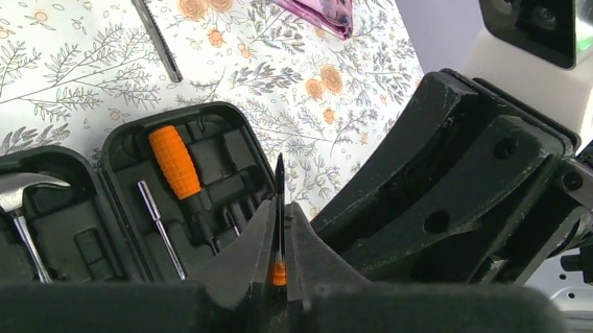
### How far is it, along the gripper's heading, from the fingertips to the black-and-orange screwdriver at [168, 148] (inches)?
Approximately 5.6 inches

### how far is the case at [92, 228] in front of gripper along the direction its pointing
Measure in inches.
Approximately 2.7 inches

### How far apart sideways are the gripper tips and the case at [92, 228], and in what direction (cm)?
Left by 13.8 centimetres

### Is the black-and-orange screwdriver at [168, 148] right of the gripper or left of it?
Left

